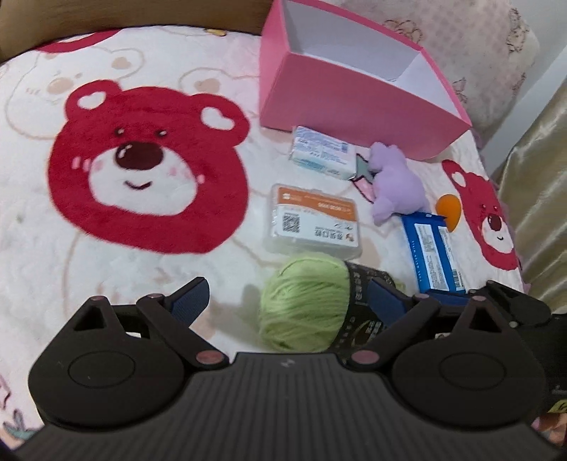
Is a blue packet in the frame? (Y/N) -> Y
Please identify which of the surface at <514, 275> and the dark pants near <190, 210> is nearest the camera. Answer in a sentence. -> I can't spot any dark pants.
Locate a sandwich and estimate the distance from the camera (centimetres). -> The camera can't see the sandwich from here.
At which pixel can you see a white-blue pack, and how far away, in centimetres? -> <322, 151>, 30.4 centimeters
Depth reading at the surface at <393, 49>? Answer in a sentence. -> The surface at <393, 49> lies at roughly 37.6 centimeters from the camera.
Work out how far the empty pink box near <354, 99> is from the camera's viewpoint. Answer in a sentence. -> The empty pink box near <354, 99> appears at a camera distance of 26.8 centimeters.
